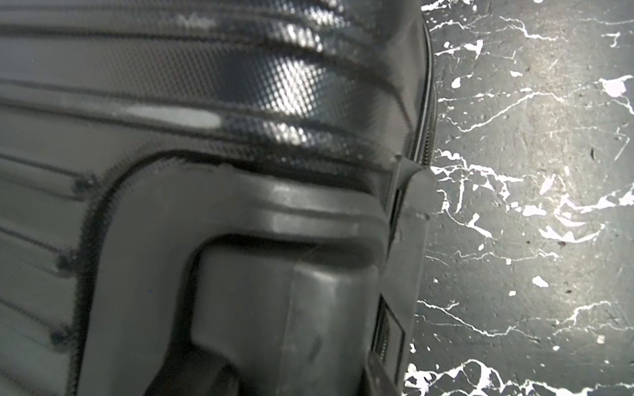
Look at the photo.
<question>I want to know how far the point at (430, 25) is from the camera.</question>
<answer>27.7 cm</answer>
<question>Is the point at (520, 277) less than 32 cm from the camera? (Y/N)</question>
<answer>Y</answer>
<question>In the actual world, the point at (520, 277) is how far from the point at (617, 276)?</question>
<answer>6.0 cm</answer>
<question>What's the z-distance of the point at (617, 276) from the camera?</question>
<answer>24.2 cm</answer>
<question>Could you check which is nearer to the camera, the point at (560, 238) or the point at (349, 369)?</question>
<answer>The point at (349, 369)</answer>
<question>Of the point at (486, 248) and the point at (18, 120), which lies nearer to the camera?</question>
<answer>The point at (18, 120)</answer>
